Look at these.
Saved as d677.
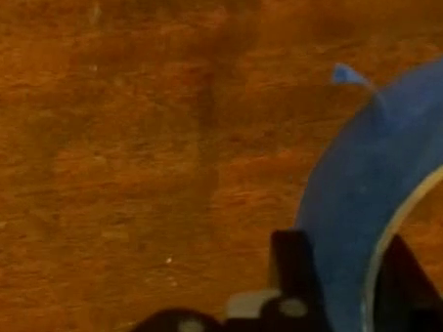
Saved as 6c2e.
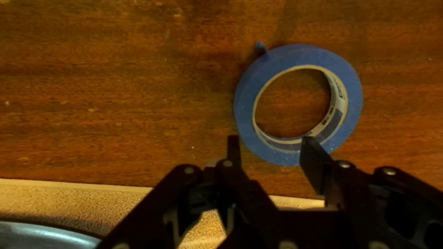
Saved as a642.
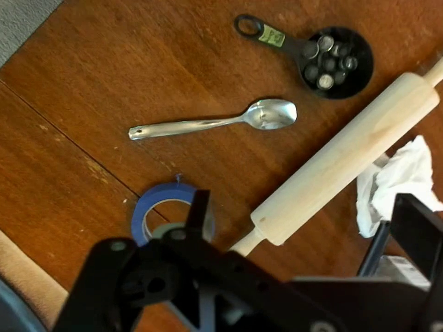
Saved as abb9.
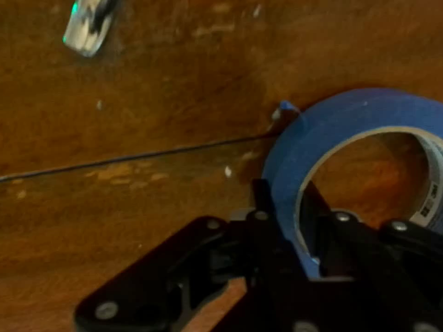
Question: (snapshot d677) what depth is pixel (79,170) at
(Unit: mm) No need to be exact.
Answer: 288

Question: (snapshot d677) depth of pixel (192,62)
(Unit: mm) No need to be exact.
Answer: 283

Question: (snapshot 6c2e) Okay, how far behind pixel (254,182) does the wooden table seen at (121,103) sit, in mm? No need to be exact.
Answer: 123

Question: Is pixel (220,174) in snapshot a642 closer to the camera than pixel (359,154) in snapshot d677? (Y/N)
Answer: N

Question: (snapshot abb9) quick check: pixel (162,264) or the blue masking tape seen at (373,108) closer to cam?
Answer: pixel (162,264)

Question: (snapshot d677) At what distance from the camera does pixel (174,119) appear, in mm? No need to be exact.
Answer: 288

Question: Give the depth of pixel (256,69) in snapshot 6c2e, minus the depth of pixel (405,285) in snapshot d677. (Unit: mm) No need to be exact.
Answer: 64

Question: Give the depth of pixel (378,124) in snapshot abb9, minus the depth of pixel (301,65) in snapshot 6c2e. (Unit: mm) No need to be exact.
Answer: -55

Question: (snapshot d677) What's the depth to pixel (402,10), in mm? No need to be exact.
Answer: 290

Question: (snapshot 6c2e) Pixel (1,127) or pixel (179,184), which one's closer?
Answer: pixel (179,184)

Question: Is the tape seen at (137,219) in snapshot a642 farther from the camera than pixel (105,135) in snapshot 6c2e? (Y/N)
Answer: Y

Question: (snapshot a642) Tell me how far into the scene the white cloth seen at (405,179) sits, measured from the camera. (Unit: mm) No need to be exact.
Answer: 460

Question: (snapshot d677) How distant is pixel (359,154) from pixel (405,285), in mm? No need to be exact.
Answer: 28

